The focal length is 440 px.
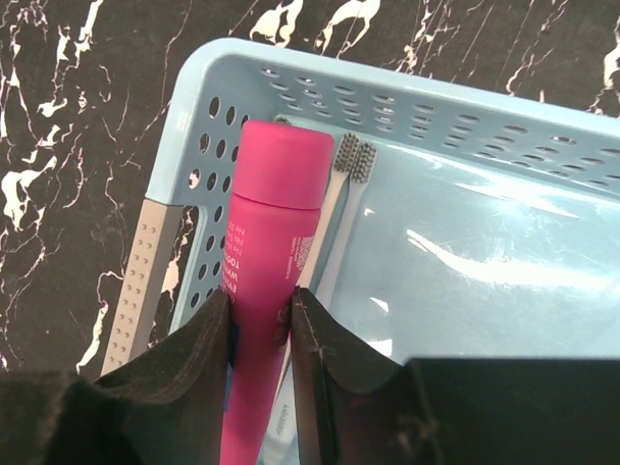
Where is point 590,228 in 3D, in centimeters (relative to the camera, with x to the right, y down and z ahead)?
(12.8, -0.2, 21.4)

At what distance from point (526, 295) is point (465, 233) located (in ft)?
0.13

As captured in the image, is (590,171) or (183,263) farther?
(183,263)

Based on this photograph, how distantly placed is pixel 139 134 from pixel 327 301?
5.87 inches

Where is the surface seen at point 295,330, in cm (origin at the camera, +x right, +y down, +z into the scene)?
(-0.4, 2.7, 12.1)

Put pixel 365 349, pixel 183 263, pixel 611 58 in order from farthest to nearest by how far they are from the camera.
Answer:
pixel 183 263 > pixel 611 58 > pixel 365 349

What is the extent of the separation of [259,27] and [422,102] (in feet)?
0.42

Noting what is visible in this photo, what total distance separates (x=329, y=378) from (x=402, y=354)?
169mm

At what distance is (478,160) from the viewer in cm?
21.1

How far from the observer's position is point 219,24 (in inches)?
9.69

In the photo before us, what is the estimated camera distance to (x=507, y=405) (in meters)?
0.03

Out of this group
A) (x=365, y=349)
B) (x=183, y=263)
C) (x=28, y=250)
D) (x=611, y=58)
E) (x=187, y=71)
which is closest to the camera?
(x=365, y=349)

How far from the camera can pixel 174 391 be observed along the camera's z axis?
6.3 cm

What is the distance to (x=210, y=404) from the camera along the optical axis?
0.09 metres

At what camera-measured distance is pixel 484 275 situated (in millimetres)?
223

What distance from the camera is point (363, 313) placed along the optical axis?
235 mm

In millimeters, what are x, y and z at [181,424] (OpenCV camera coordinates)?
(-18, 27, 61)

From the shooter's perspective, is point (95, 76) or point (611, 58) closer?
point (611, 58)

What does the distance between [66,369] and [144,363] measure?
244 mm

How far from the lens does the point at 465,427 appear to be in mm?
32

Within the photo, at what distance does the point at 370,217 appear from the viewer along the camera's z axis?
0.763 ft

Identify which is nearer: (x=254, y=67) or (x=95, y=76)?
(x=254, y=67)

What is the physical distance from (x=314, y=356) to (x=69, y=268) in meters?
0.24
